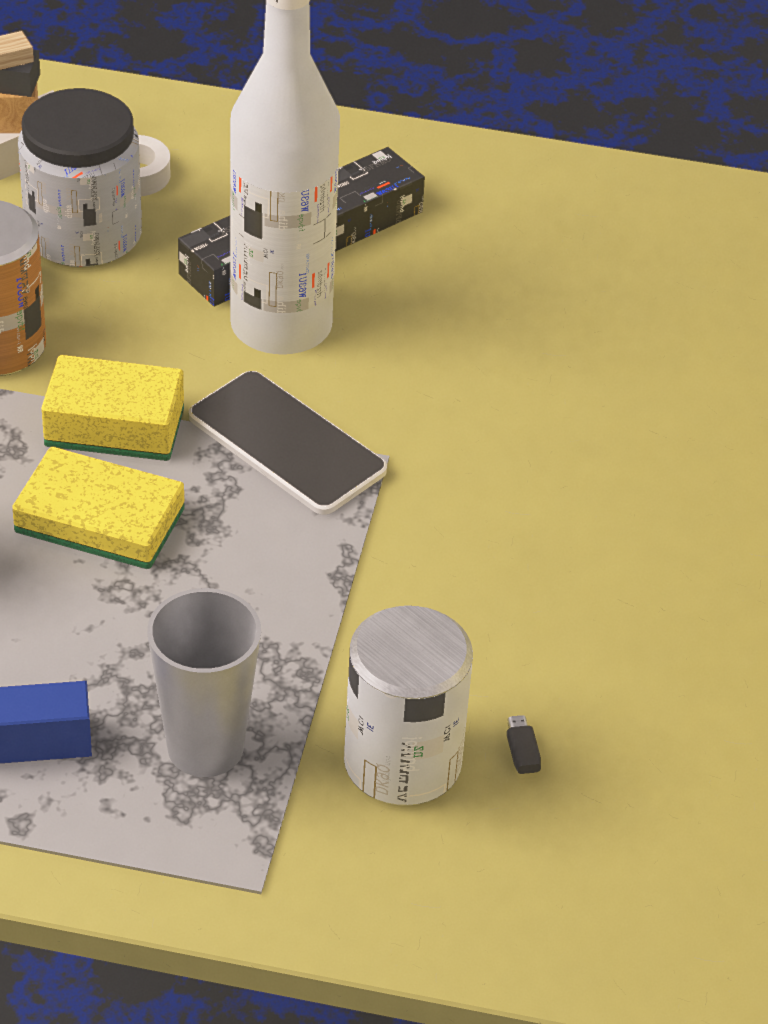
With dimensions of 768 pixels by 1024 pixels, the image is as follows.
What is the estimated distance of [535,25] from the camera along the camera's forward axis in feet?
11.997

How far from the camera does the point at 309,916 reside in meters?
1.491

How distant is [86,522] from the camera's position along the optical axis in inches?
65.92

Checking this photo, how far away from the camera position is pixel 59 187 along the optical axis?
1845 millimetres

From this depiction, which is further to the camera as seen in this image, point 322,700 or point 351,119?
point 351,119

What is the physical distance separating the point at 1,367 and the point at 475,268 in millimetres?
375

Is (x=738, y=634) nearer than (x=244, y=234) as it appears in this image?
Yes

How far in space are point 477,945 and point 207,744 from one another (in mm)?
205

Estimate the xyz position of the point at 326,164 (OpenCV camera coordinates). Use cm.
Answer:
(-4.0, -24.1, 173.9)

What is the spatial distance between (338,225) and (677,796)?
1.869 feet

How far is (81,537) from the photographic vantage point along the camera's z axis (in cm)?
168.0

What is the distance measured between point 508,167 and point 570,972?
0.773 meters

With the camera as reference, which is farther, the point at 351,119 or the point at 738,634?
the point at 351,119

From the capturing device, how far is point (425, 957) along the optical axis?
58.04 inches

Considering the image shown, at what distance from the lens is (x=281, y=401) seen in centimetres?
179.2

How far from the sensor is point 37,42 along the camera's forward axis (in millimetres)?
3572

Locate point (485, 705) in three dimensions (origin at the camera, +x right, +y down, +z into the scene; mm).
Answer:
(65, 125, 1614)
